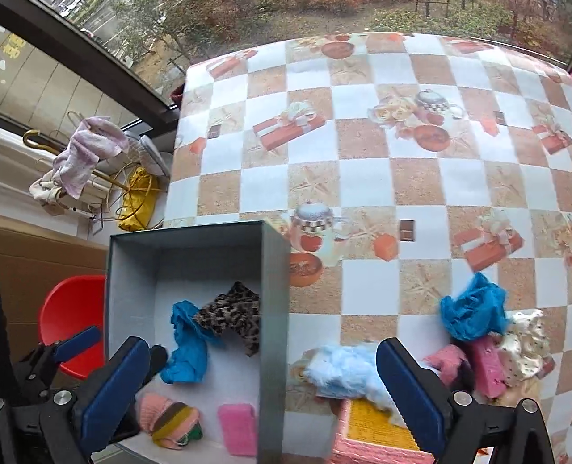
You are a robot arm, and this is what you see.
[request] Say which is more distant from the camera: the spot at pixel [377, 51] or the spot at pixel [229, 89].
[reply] the spot at pixel [229, 89]
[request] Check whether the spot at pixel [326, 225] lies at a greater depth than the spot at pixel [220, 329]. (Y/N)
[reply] Y
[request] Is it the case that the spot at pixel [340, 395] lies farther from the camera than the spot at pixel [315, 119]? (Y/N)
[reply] N
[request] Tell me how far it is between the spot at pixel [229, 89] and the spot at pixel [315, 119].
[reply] 169 millimetres
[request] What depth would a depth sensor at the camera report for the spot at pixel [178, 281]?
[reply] 361 millimetres
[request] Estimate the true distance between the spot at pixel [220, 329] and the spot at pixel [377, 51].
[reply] 456 millimetres
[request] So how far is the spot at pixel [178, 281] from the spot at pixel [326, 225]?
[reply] 216 millimetres
